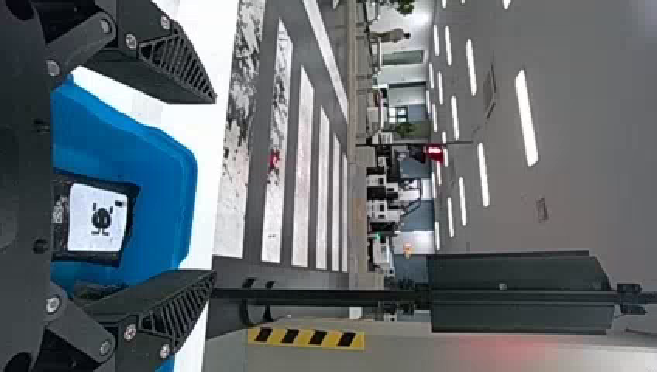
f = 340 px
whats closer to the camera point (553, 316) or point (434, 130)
Point (553, 316)
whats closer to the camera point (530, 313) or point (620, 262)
Point (530, 313)
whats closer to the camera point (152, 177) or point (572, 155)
Point (152, 177)
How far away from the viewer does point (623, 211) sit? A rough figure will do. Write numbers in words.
Two hundred forty-nine centimetres
